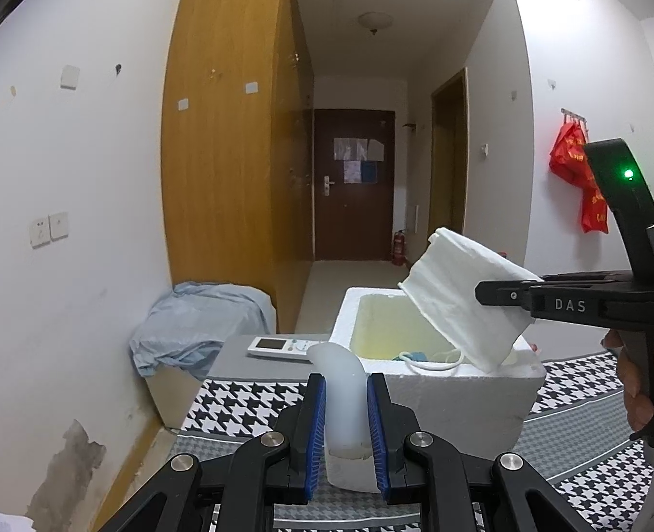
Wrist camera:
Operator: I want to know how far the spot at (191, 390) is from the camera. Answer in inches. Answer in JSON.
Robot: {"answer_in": 40.4}
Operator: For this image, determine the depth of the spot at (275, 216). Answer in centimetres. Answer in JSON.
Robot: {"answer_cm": 147.6}
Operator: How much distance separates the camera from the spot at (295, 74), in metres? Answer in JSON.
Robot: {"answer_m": 1.856}
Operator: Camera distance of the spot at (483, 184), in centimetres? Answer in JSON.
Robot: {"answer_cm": 171.9}
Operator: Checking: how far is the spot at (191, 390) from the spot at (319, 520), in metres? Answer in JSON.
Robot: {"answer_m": 1.009}
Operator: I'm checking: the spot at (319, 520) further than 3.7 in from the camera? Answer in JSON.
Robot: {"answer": true}
